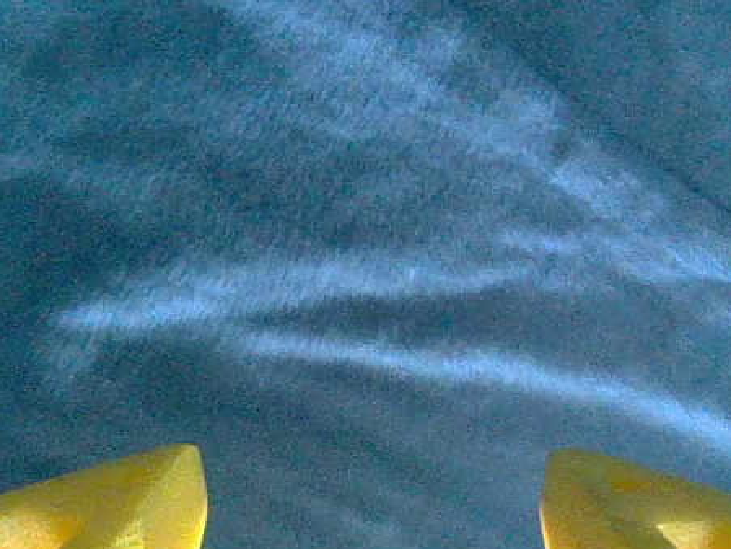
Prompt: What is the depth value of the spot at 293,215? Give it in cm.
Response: Close to 10.4 cm.

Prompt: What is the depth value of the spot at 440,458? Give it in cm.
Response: Close to 12.9 cm.

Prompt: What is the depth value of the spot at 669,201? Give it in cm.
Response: Close to 11.9 cm.

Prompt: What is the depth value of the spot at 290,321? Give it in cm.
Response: Close to 11.1 cm.

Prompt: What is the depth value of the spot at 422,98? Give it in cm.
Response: Close to 10.2 cm.

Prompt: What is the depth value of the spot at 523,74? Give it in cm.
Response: Close to 10.4 cm.

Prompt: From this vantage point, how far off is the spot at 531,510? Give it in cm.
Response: Depth: 14.0 cm.

